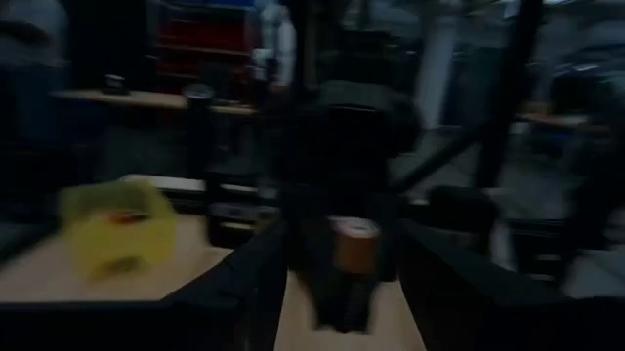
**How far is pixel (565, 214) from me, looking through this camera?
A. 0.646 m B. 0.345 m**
A

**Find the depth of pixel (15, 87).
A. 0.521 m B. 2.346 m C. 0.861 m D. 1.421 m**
B

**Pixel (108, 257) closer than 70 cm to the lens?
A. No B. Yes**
B

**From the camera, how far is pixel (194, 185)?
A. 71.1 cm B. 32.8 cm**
A

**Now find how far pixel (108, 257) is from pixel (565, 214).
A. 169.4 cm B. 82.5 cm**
B

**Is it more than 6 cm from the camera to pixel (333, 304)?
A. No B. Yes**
B

